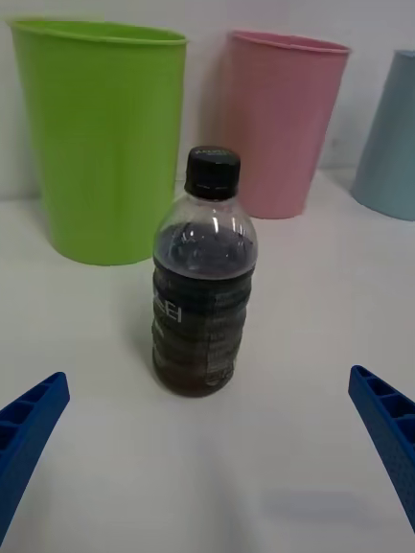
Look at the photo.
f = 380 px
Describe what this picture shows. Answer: A bottle of dark liquid with a black cap stands on a white surface between two blue gripper fingers, with green, pink and blue bins behind it.
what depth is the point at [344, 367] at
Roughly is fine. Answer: 322 millimetres
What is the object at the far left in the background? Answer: A green bin
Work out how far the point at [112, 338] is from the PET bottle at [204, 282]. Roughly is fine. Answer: 143 millimetres
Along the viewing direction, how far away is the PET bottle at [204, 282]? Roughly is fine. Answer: 227 millimetres
